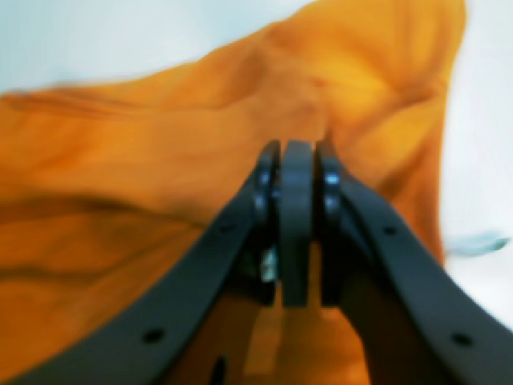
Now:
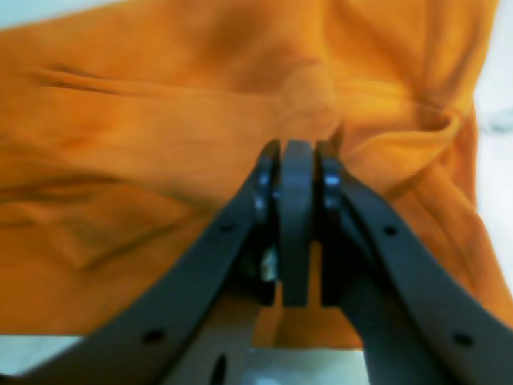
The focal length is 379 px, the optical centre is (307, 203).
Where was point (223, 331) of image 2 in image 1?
on the gripper
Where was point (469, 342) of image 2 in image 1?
on the gripper
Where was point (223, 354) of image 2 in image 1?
on the gripper
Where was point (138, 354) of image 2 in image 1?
on the gripper
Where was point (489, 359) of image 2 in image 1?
on the gripper
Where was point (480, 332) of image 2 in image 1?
on the gripper
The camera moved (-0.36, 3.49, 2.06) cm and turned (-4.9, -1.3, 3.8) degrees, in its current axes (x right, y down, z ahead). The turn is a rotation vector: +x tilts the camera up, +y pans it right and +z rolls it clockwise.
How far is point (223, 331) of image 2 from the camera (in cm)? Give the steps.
Match in image 1: it moves with the camera, so can't triangulate
Depth ≈ 7.2 cm
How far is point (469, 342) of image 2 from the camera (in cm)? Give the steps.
Match in image 1: it moves with the camera, so can't triangulate
Depth ≈ 5.7 cm
